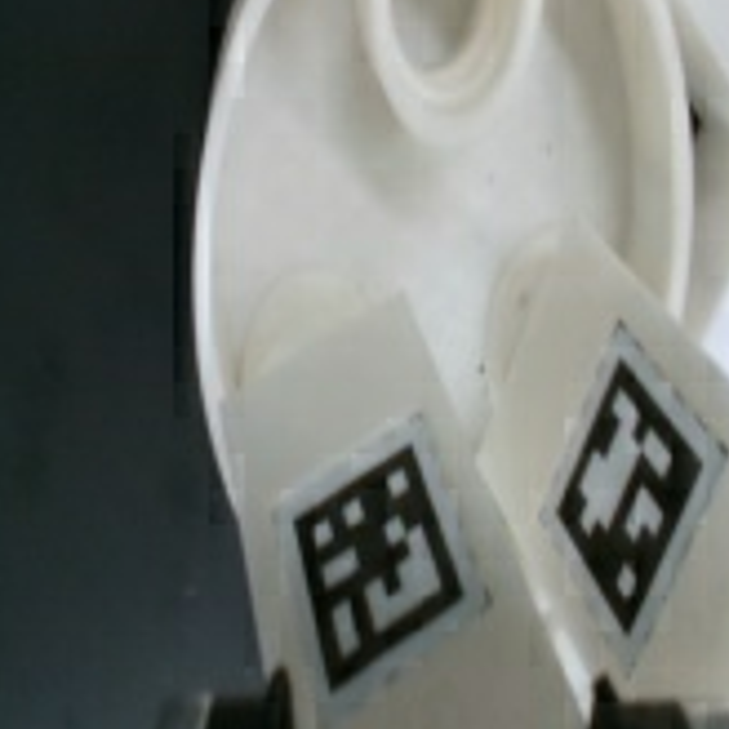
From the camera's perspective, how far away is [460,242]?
16.3cm

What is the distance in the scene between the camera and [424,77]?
14.8 centimetres

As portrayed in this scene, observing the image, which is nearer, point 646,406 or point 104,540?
point 646,406

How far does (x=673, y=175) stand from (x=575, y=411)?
0.040m

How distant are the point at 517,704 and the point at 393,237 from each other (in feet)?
0.310

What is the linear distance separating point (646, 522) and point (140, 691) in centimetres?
12.9

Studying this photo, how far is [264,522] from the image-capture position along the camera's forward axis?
0.292 feet

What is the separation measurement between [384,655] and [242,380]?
0.273 ft

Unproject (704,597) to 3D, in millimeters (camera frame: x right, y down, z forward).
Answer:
(51, 20, 104)

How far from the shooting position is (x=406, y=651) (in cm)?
7.8

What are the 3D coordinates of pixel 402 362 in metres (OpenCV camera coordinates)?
(0.007, 0.000, 0.124)

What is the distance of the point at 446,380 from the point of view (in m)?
0.169

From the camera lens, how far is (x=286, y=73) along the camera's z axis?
0.148 meters

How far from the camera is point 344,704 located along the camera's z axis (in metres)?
0.076

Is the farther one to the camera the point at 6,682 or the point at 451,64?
the point at 6,682

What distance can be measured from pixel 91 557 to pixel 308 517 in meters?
0.105

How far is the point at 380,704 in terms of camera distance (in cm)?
7.5

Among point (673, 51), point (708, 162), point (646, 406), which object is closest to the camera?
point (646, 406)

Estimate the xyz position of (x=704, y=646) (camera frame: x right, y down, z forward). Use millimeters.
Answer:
(51, 24, 103)

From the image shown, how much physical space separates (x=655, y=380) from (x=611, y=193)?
0.053 meters

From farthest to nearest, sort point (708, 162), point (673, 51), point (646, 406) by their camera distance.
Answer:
point (708, 162) → point (673, 51) → point (646, 406)

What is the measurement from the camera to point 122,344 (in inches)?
6.46

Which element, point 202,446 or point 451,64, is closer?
point 451,64
